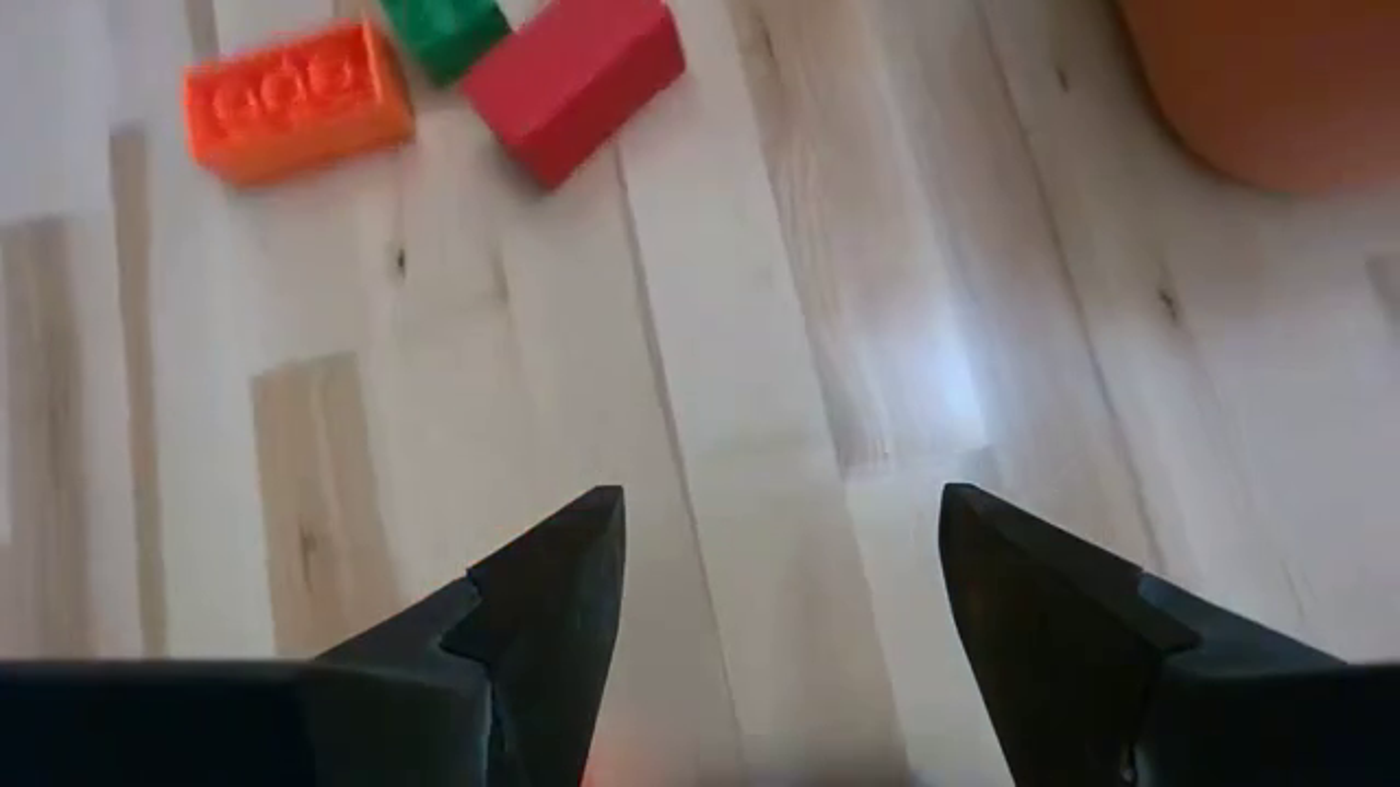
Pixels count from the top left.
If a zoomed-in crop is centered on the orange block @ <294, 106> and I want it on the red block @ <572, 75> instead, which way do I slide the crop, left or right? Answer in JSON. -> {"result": "right"}
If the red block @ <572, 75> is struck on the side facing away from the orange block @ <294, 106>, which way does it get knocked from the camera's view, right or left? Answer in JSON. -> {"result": "left"}
